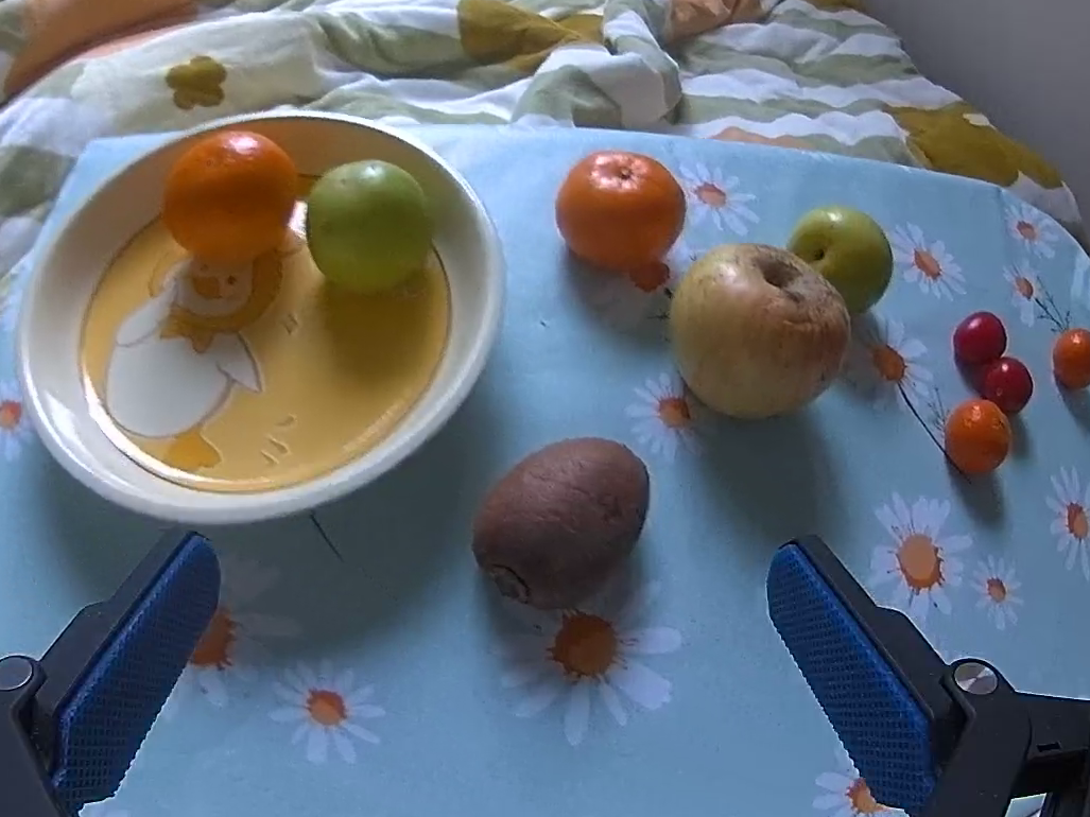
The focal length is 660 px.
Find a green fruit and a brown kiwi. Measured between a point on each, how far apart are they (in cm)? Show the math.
Green fruit: pixel (368, 209), depth ≈ 23.9 cm
Brown kiwi: pixel (556, 525), depth ≈ 19.4 cm
Offset across the image ≈ 12.5 cm
Depth offset = 23.9 - 19.4 = 4.5 cm
Straight-line distance = √(offset across the image² + depth offset²) = √(12.5² + 4.5²) = 13.3 cm
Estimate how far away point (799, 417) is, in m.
0.27
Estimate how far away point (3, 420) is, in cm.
22.3
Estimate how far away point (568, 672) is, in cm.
20.1
